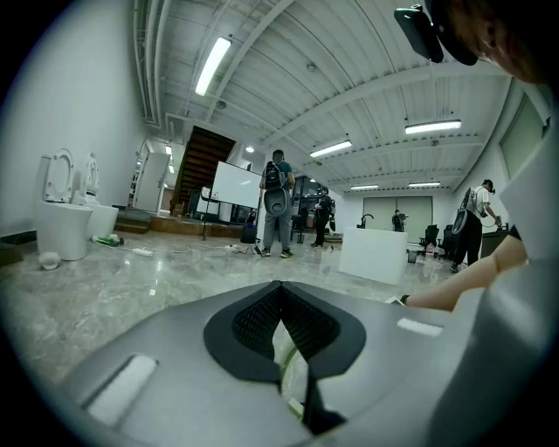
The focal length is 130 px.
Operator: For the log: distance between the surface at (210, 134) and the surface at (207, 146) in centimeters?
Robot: roughly 40 cm
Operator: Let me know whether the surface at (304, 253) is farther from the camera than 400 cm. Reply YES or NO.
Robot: NO
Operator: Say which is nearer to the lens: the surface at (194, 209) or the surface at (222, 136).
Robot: the surface at (222, 136)
